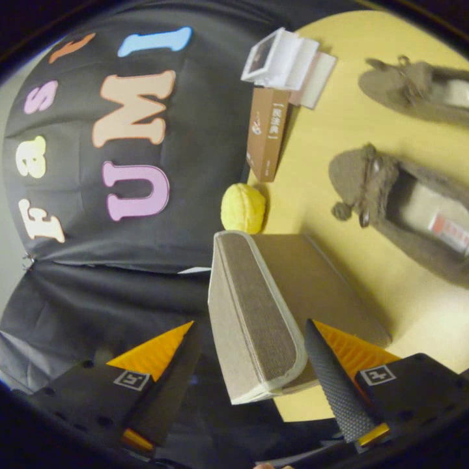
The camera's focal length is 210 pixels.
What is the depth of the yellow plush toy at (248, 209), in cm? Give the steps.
Actual size ≈ 12.6 cm
Opposite edges: (221, 204), (264, 212)
Size in pixels = √((264 - 221)² + (212 - 204)²) = 44 px
Distance from the camera = focal length · actual size / size in pixels = 210 · 12.6 / 44 = 60.1 cm
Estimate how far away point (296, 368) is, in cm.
14.3
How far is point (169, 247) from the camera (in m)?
1.11
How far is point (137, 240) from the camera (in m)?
1.03
